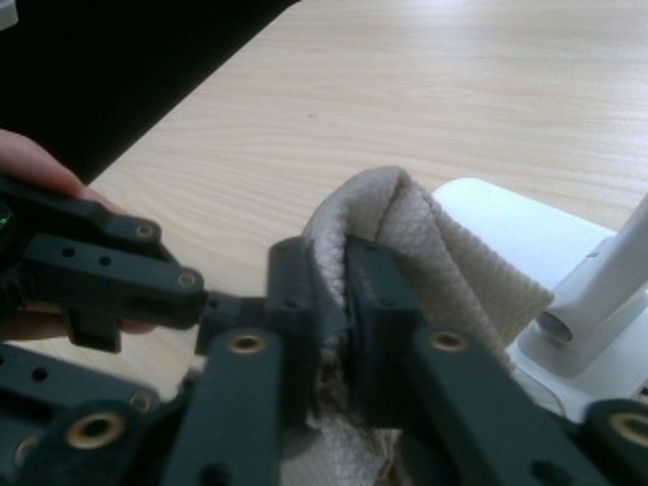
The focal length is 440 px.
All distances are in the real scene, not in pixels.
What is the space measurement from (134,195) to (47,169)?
0.267m

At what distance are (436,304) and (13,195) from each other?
11.6 centimetres

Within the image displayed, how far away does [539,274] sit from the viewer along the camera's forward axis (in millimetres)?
190

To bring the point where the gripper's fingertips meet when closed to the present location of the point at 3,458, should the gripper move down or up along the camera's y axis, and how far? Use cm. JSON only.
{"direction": "down", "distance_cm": 3.7}

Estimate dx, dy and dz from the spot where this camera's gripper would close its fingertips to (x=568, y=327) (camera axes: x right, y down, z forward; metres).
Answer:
(0.078, 0.020, 0.033)

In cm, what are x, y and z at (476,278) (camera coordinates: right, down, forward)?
(3.3, 0.8, 10.0)

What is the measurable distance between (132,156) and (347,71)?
221 millimetres

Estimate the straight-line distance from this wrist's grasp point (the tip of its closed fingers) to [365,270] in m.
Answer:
0.034

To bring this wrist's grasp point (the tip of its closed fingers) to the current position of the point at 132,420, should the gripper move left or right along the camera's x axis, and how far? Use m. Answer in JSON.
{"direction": "left", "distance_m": 0.022}

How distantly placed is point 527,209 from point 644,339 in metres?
0.074

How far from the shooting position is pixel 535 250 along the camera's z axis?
199 millimetres

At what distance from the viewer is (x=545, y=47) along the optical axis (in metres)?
0.317

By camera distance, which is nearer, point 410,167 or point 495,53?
point 410,167

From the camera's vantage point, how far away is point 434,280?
9.5cm

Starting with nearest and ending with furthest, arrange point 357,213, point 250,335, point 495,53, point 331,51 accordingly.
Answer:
1. point 250,335
2. point 357,213
3. point 495,53
4. point 331,51

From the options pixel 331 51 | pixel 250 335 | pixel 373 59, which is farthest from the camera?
pixel 331 51

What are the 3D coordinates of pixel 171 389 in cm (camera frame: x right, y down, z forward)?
(-8.2, 7.9, 22.9)

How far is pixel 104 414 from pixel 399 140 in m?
0.276

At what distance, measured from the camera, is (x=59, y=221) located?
0.122 m

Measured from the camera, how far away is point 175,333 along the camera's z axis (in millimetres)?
254

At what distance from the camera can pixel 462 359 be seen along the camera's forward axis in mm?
65

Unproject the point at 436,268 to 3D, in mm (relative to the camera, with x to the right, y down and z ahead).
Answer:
(23, 5, 94)

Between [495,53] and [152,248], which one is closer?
[152,248]

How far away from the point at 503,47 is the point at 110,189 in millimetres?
348

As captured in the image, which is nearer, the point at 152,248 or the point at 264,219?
the point at 152,248

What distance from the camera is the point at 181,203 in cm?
33.9

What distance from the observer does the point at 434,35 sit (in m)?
0.377
